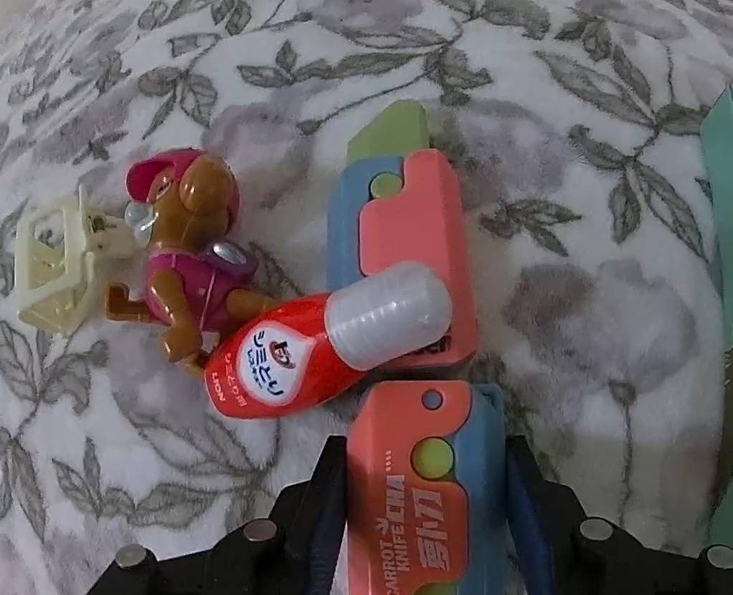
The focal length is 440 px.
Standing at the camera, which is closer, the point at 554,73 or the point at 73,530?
the point at 73,530

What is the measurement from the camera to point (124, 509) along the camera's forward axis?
0.127 metres

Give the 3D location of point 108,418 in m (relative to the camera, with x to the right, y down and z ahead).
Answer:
(-0.098, 0.042, 0.139)

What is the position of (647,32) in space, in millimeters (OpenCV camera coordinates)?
(146, -151, 171)

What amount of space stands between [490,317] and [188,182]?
0.334 ft

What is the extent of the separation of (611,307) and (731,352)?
0.047 m

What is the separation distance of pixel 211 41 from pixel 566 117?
0.631 ft

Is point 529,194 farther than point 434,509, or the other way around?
point 529,194

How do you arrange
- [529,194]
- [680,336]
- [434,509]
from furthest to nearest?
1. [529,194]
2. [680,336]
3. [434,509]

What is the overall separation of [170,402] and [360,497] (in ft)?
0.254

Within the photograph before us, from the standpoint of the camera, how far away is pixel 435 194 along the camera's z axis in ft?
0.416

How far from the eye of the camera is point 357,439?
0.343 feet

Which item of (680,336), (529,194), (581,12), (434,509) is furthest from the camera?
(581,12)

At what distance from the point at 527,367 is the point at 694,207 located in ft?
0.322

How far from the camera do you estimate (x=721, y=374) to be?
0.112 metres

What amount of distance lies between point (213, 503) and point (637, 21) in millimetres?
301

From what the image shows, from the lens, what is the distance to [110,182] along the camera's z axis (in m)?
0.180

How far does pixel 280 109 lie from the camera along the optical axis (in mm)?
175

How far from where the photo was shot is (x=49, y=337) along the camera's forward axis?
15.6cm

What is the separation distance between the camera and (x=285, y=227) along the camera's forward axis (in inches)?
6.04

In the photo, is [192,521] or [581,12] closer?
[192,521]

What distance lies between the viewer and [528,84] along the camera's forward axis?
16.3 centimetres

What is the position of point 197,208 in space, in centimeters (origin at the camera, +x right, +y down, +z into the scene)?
(-5.2, -2.7, 12.5)
